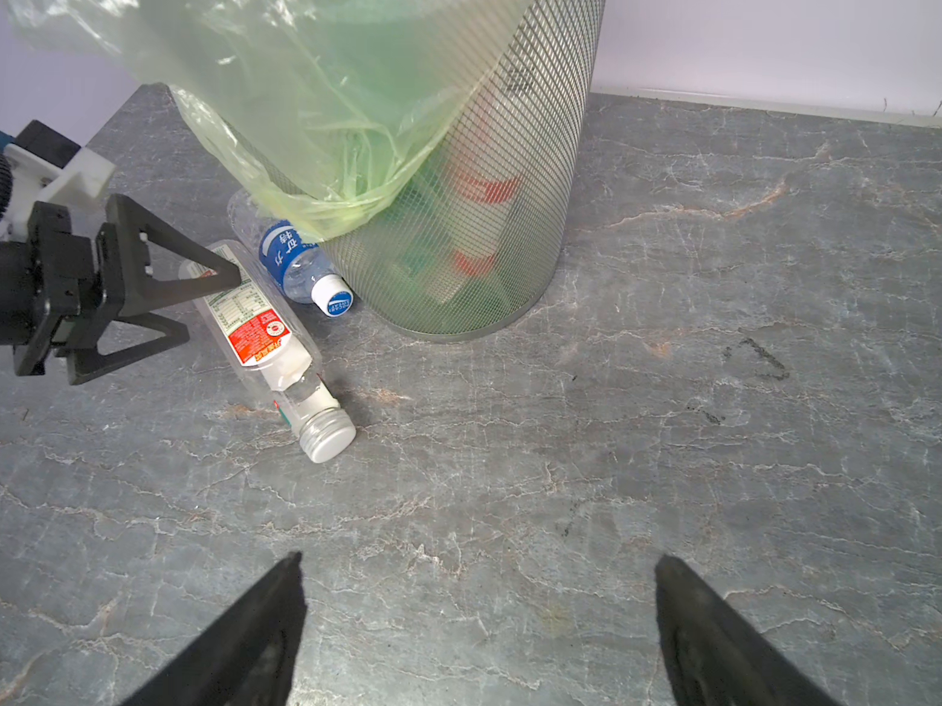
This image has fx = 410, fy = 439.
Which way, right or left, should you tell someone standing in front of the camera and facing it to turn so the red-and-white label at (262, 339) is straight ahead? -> Right.
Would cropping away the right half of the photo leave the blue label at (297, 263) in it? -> Yes.
